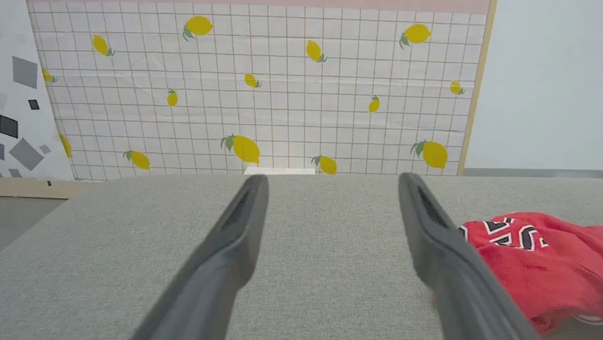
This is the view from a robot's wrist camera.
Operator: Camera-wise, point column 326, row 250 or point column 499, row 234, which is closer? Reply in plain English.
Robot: Point column 499, row 234, I think.
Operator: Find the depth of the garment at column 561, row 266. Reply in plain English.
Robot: About 23.7 cm from the camera.
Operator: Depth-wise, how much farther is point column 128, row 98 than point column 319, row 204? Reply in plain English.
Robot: Roughly 57.5 cm farther from the camera.
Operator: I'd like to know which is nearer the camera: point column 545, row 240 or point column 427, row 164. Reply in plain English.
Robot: Point column 545, row 240 is nearer.
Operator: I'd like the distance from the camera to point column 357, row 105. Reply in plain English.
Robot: Maybe 98.9 cm.
